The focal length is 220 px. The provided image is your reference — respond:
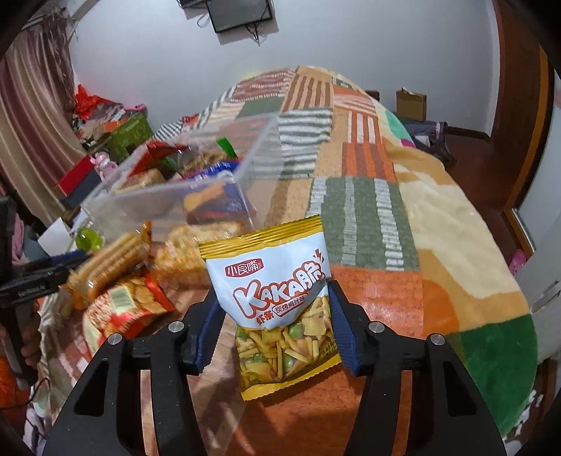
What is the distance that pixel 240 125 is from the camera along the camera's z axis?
261 mm

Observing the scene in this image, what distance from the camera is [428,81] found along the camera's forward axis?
101.9cm

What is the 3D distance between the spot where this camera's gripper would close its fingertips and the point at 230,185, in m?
0.08

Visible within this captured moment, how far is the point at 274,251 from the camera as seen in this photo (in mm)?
106

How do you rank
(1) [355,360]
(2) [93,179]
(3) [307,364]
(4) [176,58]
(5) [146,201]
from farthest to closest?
(4) [176,58]
(2) [93,179]
(5) [146,201]
(3) [307,364]
(1) [355,360]

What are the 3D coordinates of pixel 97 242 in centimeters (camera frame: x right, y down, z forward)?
(-28.9, 1.5, 26.7)

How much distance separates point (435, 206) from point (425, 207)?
1.6 cm

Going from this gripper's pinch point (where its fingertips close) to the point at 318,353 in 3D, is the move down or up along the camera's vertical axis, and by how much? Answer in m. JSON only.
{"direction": "down", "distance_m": 0.023}

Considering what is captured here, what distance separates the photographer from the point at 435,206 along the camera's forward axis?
188 millimetres

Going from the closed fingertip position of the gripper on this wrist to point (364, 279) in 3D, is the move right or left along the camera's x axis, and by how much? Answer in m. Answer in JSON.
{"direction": "right", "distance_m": 0.062}

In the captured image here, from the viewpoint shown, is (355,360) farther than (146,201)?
No

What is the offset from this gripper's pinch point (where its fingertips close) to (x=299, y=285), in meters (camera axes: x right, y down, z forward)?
(0.011, -0.011, -0.027)

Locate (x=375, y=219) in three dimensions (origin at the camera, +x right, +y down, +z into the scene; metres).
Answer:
(0.092, -0.013, 0.182)

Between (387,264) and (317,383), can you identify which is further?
(387,264)

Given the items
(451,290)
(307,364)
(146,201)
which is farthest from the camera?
(146,201)

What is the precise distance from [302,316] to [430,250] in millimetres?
128

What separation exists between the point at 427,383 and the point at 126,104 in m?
2.27

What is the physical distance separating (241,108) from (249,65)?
110.7 cm

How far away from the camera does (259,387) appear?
0.09m

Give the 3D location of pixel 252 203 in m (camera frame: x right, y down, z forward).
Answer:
(-0.018, -0.024, 0.177)

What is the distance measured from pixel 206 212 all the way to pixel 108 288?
10.8 centimetres

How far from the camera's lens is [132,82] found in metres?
1.22

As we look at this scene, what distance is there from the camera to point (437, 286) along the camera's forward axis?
0.12 meters

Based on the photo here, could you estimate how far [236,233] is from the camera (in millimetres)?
161

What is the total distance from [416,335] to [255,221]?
5.96 inches

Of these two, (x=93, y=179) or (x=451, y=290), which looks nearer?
(x=451, y=290)

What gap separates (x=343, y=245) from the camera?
0.16 meters
